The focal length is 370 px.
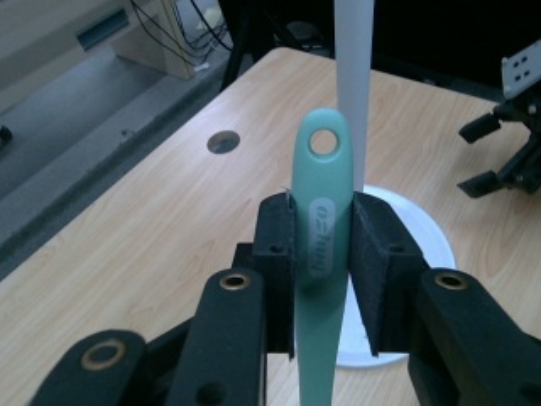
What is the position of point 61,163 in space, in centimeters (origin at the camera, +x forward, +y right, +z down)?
(155.0, -86.5, -16.5)

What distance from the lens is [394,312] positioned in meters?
0.079

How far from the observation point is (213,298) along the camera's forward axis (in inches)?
2.68

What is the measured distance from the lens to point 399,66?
155.4cm

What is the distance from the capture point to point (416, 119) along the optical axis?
1.653 feet

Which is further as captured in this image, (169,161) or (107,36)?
(107,36)

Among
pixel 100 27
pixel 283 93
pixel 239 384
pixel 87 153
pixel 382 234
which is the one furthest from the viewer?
pixel 87 153

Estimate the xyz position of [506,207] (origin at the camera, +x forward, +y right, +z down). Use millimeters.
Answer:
(399, 265, 5)

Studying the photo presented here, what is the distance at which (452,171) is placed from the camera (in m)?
0.440

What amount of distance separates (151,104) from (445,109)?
149.2 cm

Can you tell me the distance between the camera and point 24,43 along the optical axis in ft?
4.010

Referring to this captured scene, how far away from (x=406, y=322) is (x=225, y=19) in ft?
5.732

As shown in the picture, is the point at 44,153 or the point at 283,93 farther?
the point at 44,153

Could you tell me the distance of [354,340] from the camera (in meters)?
0.332

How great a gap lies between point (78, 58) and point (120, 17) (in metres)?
0.240

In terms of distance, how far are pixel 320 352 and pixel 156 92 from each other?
182.9 cm

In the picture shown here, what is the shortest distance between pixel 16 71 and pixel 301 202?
1.472 metres

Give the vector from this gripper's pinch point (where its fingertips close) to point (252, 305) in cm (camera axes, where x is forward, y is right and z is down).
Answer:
(-4.7, -1.7, 1.1)

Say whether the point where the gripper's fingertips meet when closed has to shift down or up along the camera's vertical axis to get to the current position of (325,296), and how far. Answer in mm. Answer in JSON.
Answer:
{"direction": "down", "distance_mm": 23}

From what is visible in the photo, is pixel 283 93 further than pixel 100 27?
No

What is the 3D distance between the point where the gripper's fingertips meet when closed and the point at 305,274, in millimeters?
16

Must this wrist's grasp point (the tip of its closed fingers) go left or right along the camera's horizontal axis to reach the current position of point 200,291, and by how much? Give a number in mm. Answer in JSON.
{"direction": "left", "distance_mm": 89}

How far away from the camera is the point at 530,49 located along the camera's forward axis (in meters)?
0.322

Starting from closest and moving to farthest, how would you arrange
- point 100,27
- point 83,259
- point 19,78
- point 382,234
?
point 382,234, point 83,259, point 19,78, point 100,27

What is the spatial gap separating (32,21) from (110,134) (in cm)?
50.7

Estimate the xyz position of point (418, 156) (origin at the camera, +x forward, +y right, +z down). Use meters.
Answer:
(0.464, 0.190, -0.060)

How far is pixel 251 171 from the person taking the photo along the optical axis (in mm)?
495
